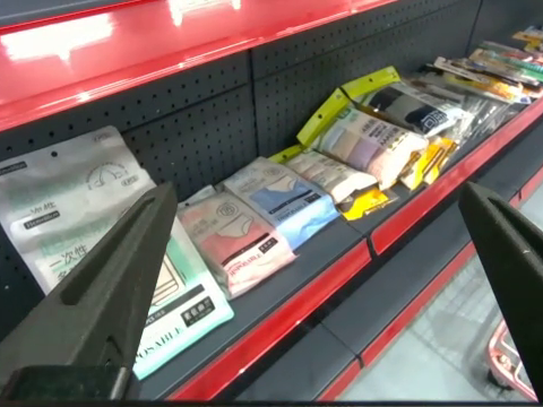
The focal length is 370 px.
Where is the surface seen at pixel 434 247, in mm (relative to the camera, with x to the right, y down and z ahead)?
(487, 130, 1085)

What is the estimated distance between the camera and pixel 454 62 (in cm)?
103.2

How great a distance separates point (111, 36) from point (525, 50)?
1.38 m

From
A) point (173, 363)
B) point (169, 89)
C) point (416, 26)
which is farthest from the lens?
point (416, 26)

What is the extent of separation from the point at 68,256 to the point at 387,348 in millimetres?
831

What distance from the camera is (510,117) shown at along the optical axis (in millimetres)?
868

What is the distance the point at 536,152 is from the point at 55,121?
1.57 metres

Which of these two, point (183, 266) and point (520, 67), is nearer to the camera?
point (183, 266)

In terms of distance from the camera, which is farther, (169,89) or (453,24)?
(453,24)

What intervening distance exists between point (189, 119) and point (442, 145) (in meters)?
0.48

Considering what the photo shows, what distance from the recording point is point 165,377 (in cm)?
46.4

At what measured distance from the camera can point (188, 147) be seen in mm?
686

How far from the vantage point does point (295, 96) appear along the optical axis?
78.9cm

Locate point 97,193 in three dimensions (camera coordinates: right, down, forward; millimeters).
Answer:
(-247, -13, 544)

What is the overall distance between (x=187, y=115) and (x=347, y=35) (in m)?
0.40

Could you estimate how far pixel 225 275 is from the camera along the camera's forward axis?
1.761 feet

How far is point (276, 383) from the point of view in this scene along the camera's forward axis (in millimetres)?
837

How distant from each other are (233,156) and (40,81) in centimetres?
58.0

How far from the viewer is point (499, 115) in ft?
2.80

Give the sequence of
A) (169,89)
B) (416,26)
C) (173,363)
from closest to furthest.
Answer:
(173,363)
(169,89)
(416,26)

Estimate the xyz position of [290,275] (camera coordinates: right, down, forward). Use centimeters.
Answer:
(2.9, 11.1, 57.4)

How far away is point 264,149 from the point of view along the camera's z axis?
2.642 feet

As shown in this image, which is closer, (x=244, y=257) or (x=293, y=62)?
(x=244, y=257)
